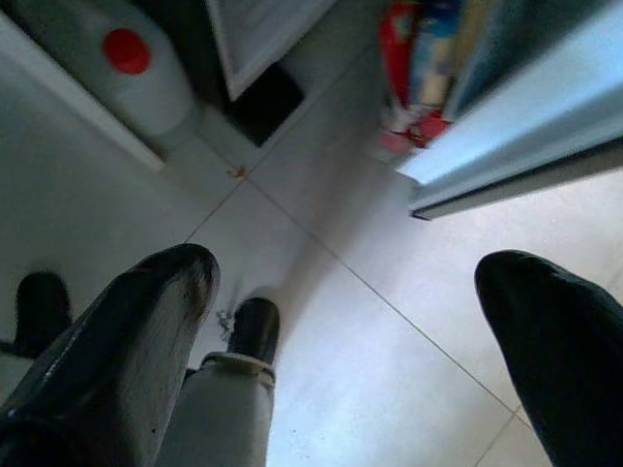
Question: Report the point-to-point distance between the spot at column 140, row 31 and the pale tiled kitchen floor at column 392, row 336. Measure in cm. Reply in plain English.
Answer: Measured point to point, the spot at column 140, row 31 and the pale tiled kitchen floor at column 392, row 336 are 54.2 centimeters apart.

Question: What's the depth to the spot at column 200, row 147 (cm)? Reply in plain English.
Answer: Seen from the camera, the spot at column 200, row 147 lies at a depth of 66.1 centimeters.

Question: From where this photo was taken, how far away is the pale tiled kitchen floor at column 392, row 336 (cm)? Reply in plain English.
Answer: The depth of the pale tiled kitchen floor at column 392, row 336 is 66.6 centimeters.

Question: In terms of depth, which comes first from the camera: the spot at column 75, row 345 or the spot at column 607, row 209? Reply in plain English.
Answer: Of the spot at column 607, row 209 and the spot at column 75, row 345, the one nearer the lens is the spot at column 75, row 345.

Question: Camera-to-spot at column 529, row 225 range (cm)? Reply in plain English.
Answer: The spot at column 529, row 225 has a depth from the camera of 70.3 centimeters.

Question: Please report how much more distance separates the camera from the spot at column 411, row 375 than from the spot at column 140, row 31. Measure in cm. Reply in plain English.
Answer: Compared with the spot at column 140, row 31, the spot at column 411, row 375 is farther from the lens by 22.1 centimeters.

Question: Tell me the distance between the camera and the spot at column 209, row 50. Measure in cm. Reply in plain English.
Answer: The camera is separated from the spot at column 209, row 50 by 50.4 centimeters.

